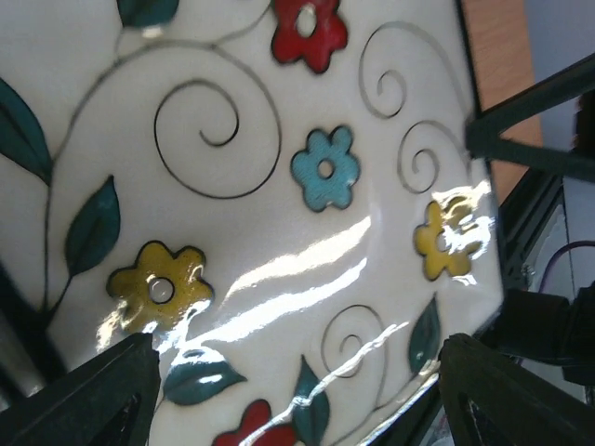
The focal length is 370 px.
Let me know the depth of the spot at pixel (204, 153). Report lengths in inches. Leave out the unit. 5.3
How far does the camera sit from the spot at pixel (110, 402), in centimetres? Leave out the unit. 7.2
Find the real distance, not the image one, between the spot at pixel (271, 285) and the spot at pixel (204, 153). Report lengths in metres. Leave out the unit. 0.060
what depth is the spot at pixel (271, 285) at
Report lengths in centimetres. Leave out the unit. 15.2
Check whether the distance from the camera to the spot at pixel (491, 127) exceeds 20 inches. No.
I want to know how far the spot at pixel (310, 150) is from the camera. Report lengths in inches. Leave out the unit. 6.1
